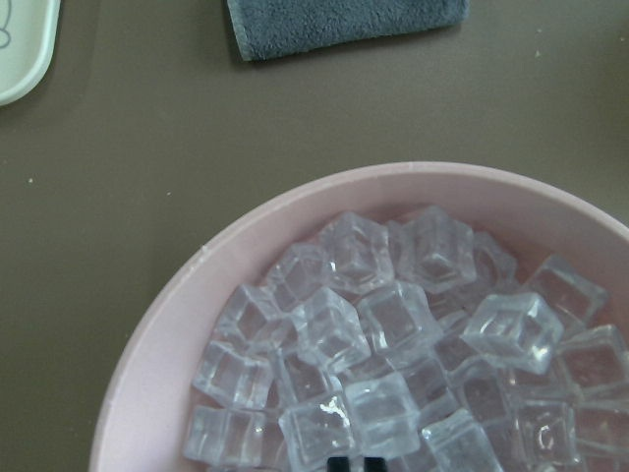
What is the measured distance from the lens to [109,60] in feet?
0.816

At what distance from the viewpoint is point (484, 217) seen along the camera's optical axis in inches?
6.26

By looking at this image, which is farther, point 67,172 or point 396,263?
point 67,172

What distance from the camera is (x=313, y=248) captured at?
172 millimetres

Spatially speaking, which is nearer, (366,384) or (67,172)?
(366,384)

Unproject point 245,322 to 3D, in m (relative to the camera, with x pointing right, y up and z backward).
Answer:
(-0.027, -0.034, -0.177)

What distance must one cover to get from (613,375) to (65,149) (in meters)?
0.272

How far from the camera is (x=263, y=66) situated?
0.247m

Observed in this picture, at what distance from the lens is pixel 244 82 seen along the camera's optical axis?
0.808ft

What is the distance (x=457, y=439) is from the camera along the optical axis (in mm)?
171

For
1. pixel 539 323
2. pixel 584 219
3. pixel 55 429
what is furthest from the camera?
pixel 55 429

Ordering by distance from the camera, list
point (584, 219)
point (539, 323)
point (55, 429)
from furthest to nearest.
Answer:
point (55, 429) > point (539, 323) > point (584, 219)

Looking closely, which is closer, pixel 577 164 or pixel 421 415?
pixel 421 415

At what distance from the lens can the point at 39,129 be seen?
24.6 centimetres

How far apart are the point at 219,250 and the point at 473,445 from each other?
0.119 meters

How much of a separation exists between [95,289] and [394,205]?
0.167m

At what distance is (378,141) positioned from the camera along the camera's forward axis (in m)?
0.242

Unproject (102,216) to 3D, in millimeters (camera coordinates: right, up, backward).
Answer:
(-113, 9, -242)

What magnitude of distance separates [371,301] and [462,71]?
0.146 metres

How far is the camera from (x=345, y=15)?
0.769ft

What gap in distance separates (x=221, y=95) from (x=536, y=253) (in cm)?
17.4

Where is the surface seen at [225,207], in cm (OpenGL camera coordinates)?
(-4.8, 1.4, -24.1)

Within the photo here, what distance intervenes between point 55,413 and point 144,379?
0.124 m
